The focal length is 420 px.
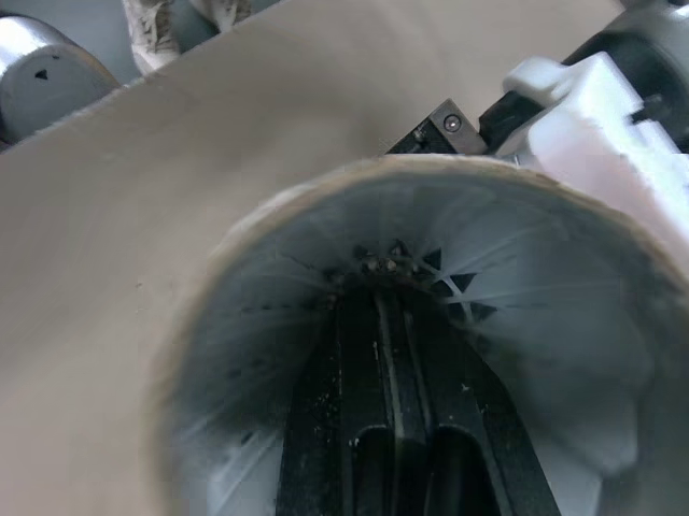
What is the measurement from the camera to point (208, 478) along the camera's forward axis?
0.070 meters

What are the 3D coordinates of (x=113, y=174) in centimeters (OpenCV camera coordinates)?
(-9.9, -3.7, 17.9)

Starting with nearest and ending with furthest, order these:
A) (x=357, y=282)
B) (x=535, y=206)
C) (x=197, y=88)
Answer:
1. (x=535, y=206)
2. (x=357, y=282)
3. (x=197, y=88)

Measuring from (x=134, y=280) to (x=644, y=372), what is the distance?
0.170 m

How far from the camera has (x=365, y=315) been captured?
0.073 m

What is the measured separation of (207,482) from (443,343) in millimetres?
46

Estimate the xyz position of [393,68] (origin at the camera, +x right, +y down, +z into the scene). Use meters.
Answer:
(0.028, -0.111, 0.243)

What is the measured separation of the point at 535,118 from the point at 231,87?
158 millimetres

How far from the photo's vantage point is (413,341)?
0.227 feet

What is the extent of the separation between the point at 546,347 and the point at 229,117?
0.174 metres

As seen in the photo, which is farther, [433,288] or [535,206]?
[433,288]

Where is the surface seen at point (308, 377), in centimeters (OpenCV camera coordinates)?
(-0.6, 1.8, 6.5)

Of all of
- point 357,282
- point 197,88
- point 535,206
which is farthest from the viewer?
point 197,88

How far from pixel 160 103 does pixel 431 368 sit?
0.181 metres

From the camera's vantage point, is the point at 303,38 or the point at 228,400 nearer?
the point at 228,400

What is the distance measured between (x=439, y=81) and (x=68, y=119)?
19.6cm

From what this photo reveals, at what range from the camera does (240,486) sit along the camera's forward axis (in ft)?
0.232

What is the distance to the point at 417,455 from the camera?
0.189 ft

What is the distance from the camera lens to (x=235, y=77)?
0.676 ft

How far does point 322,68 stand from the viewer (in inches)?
8.87

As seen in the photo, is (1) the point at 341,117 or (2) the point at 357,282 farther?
(1) the point at 341,117

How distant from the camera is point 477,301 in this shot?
93mm

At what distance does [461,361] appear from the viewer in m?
0.066
